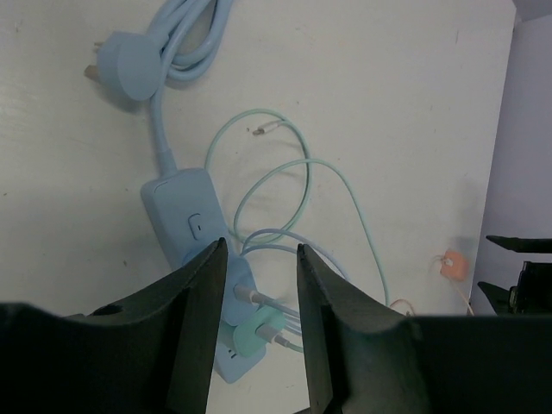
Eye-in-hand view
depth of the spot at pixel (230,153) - 0.28 meters
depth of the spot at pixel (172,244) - 0.23 meters
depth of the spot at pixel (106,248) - 0.22 meters
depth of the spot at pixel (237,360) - 0.27 meters
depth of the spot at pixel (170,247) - 0.23 meters
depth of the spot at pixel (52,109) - 0.19 meters
